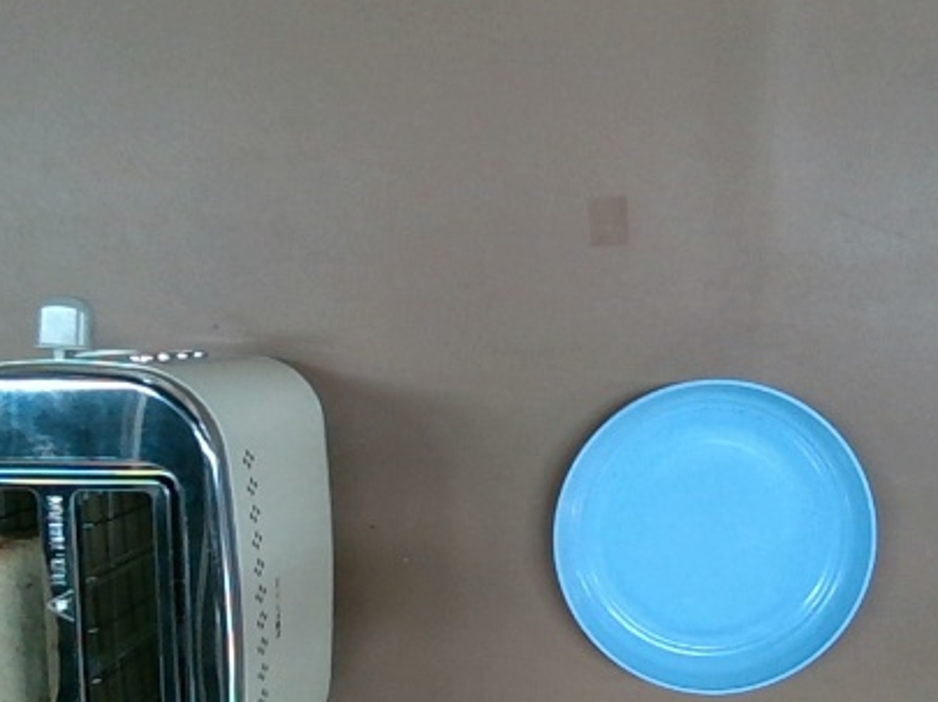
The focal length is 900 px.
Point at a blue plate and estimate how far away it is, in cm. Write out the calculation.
Pixel: (716, 534)
Edge pixels: (554, 537), (874, 537)
Size in pixels = 874 - 554 = 320 px
True size ≈ 19.6 cm
Depth = focal length * true size / size in pixels = 900 * 19.6 / 320 = 55.1 cm
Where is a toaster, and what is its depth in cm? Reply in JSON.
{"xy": [165, 476], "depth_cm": 39.1}
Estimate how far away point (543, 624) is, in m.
0.582
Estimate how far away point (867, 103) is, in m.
0.541
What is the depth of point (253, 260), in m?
0.559
